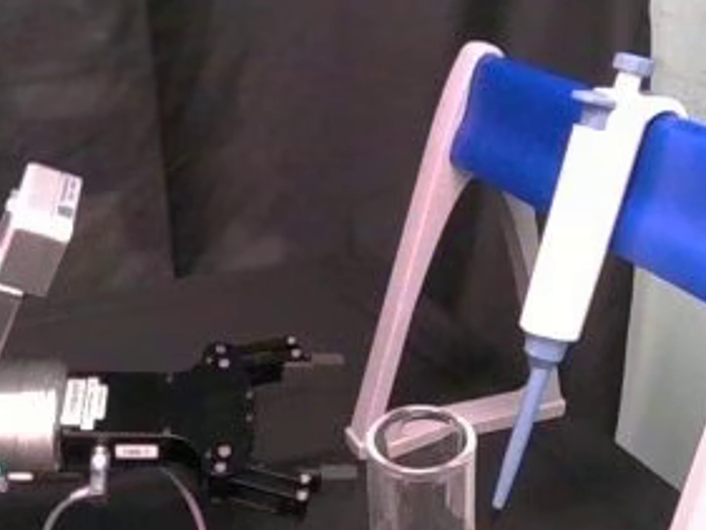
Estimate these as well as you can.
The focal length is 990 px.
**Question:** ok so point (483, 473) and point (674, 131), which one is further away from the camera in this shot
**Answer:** point (483, 473)

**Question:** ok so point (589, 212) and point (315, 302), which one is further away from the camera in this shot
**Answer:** point (315, 302)

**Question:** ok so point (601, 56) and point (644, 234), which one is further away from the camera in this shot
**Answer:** point (601, 56)

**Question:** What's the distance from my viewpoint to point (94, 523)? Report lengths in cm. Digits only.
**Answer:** 60.0

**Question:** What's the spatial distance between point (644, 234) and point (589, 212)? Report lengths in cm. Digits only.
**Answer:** 2.7

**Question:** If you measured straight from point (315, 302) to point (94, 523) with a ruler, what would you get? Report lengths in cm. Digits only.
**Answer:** 36.2

